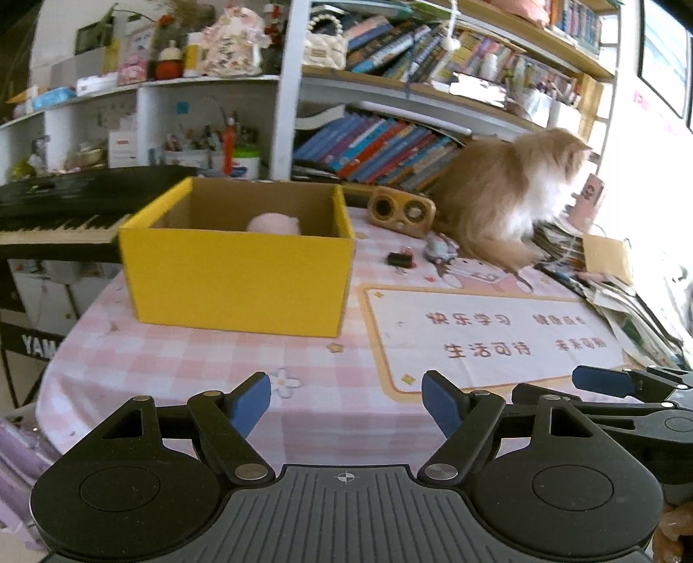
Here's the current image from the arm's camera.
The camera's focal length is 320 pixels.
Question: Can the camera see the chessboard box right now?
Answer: Nope.

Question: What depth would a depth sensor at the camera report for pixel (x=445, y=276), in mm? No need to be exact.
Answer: 531

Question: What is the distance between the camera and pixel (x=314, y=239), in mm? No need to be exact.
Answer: 286

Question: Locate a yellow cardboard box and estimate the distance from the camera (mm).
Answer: (x=236, y=282), 300 mm

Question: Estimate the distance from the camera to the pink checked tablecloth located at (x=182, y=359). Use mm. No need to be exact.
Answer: 292

